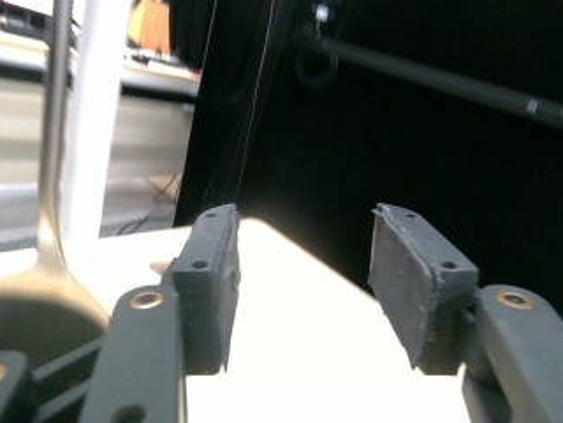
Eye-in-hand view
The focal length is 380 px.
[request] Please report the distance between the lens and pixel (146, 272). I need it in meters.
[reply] 0.459 meters
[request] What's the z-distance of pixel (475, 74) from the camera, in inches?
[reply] 41.1 inches
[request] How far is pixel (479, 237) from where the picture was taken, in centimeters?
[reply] 109.2 centimeters
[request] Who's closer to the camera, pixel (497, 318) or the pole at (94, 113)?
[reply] Pixel (497, 318)
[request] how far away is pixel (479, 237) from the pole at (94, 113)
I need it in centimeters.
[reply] 113.7 centimeters
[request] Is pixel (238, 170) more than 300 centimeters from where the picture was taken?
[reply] No
